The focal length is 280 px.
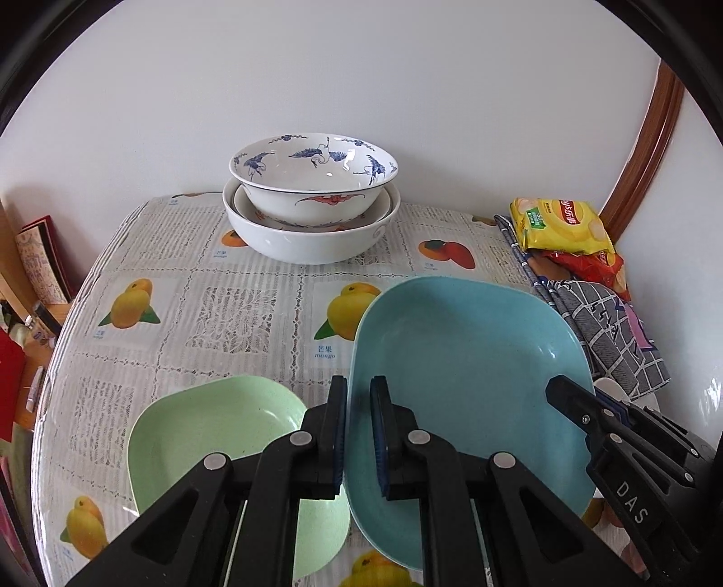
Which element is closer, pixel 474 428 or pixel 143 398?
pixel 474 428

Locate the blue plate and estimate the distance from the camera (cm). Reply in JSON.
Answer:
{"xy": [470, 384], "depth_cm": 14.3}

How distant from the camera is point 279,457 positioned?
0.068 meters

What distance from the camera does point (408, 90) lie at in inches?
11.25

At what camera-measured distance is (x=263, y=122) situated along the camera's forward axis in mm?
300

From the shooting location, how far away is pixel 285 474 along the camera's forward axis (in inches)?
2.42

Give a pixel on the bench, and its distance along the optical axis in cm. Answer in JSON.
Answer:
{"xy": [244, 316], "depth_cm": 24.1}

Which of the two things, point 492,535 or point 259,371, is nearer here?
point 492,535

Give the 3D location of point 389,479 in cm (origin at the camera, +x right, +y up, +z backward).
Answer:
(0.9, -4.5, -6.6)

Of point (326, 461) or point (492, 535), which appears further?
point (326, 461)

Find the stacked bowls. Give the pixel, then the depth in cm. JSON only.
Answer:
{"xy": [312, 199], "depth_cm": 21.7}

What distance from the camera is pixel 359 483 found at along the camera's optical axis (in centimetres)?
9.7

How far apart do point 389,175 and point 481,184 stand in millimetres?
250

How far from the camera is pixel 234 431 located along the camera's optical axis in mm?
173

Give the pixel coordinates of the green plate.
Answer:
(212, 447)

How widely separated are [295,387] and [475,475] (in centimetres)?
16.9

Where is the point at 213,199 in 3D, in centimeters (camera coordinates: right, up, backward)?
(-21.3, 16.9, -34.6)

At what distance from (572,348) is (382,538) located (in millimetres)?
147

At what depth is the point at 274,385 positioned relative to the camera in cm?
17.7

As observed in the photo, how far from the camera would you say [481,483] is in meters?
0.063

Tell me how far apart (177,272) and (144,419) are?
0.174m
